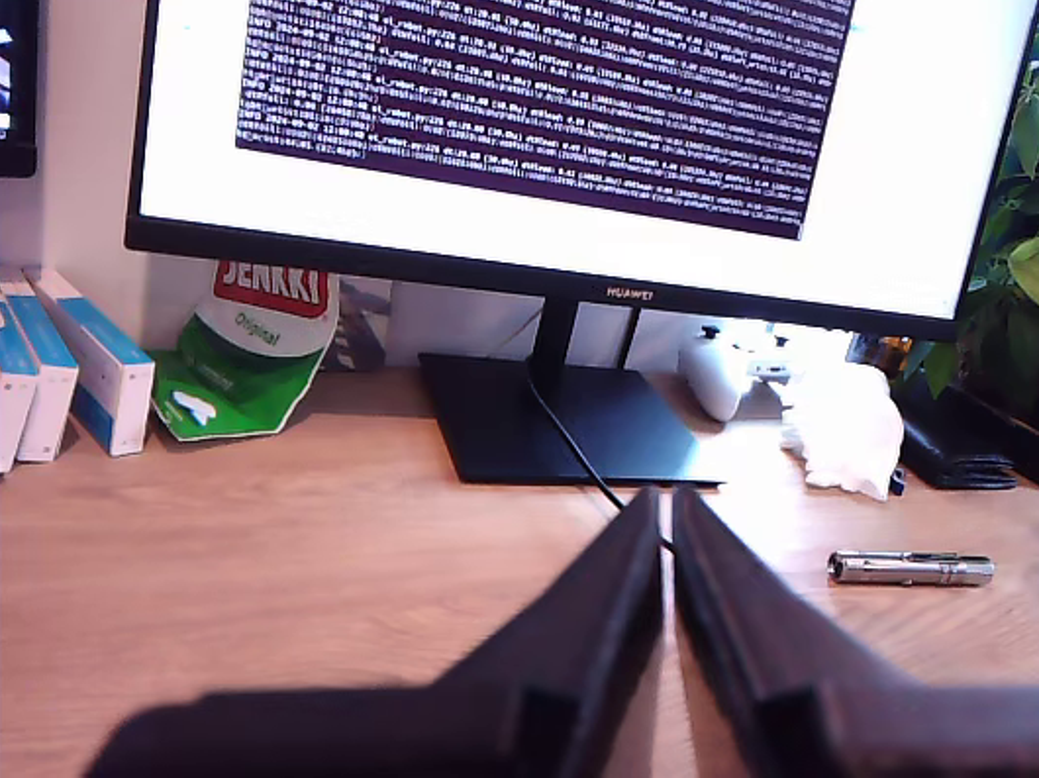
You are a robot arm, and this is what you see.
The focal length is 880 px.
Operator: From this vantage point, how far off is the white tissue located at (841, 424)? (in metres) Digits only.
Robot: 0.67
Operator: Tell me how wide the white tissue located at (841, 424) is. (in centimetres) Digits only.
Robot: 9
